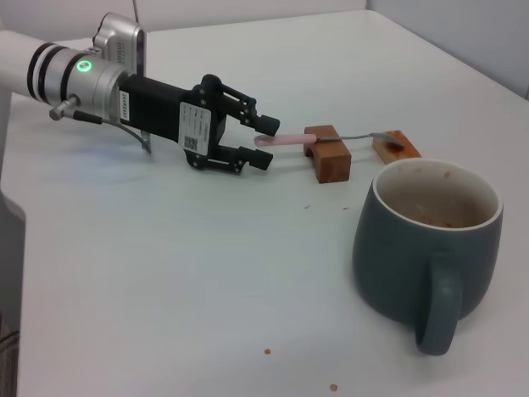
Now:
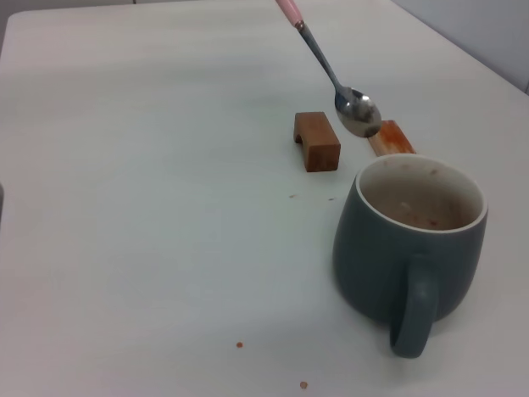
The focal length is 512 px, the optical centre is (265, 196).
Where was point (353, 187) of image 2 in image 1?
[371, 192]
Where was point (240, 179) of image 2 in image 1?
[255, 193]
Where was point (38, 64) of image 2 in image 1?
hidden
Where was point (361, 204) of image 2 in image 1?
[380, 208]
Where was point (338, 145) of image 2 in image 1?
[349, 156]
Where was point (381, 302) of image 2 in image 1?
[405, 303]
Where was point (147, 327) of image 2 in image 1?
[176, 340]
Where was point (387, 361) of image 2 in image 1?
[414, 361]
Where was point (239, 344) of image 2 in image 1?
[267, 351]
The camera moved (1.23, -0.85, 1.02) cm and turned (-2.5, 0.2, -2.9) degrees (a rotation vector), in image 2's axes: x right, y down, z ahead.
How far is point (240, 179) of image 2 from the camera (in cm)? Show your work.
Same point in image 1: (255, 193)
Lens distortion: small
Without the rotation = (255, 193) rotated by (2.5, -0.2, 2.9) degrees = (254, 170)
Shift in x = 254 - 240 = 14 px
Pixels from centre = 254 - 265 = -11 px
Depth = (focal length * move right - pixels from centre * move ahead) / shift = (512 * 1.23 - (-11) * 1.02) / 14 = (629.76 - (-11.22)) / 14 = 640.98 / 14 = 45.8 cm
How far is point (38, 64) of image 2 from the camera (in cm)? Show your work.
Same point in image 1: hidden, so can't triangulate
Depth ≈ 62.5 cm
